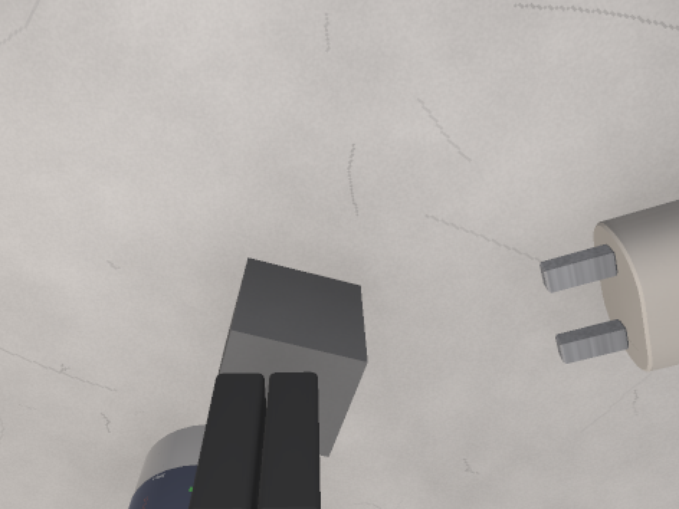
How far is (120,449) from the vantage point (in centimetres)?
18.5

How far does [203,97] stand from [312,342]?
0.196ft

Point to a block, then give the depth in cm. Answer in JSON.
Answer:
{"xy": [299, 335], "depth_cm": 13.1}

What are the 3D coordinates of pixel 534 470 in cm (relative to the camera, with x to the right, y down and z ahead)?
(6.0, 6.7, 19.2)

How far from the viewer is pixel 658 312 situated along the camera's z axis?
0.428ft

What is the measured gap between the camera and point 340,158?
138mm

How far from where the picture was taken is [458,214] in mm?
147

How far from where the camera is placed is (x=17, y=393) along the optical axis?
0.173m

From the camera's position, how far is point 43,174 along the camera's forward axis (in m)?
0.139

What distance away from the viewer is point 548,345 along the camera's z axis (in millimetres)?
167

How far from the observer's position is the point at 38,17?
12.1 cm

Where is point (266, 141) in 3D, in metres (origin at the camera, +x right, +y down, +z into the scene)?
(-0.017, -0.026, 0.136)
